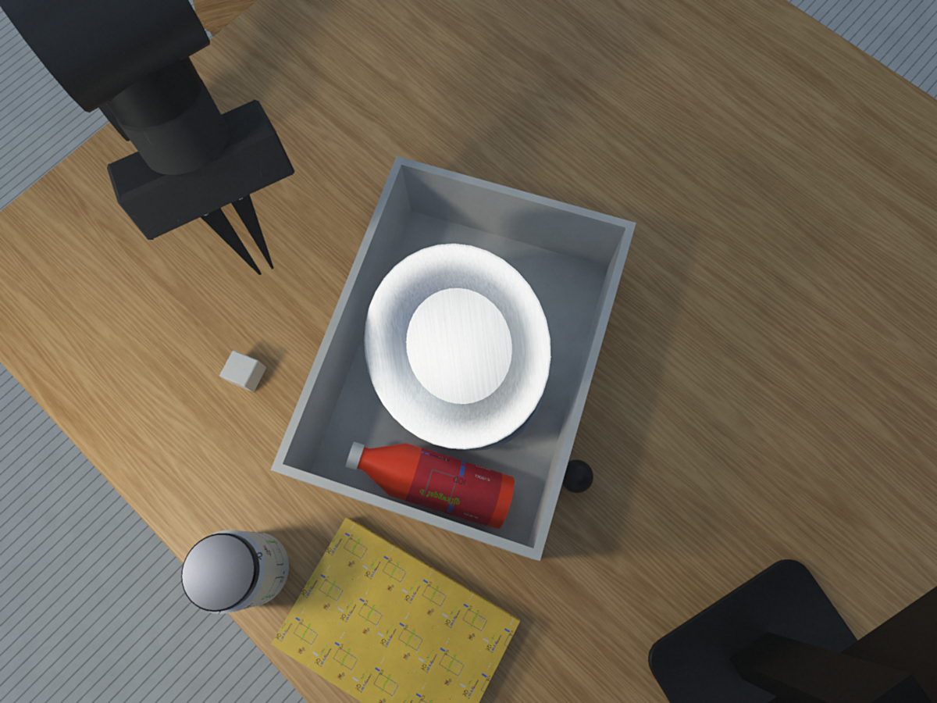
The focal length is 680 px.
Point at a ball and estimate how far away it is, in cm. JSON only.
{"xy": [578, 476], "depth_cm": 79.8}
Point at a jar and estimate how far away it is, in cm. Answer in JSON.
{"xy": [234, 571], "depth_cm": 70.0}
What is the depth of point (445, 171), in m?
0.824
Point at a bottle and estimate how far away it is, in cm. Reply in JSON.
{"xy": [436, 481], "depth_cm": 76.0}
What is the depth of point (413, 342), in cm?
79.9
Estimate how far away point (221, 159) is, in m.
0.581
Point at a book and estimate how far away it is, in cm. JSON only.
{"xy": [393, 626], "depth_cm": 77.0}
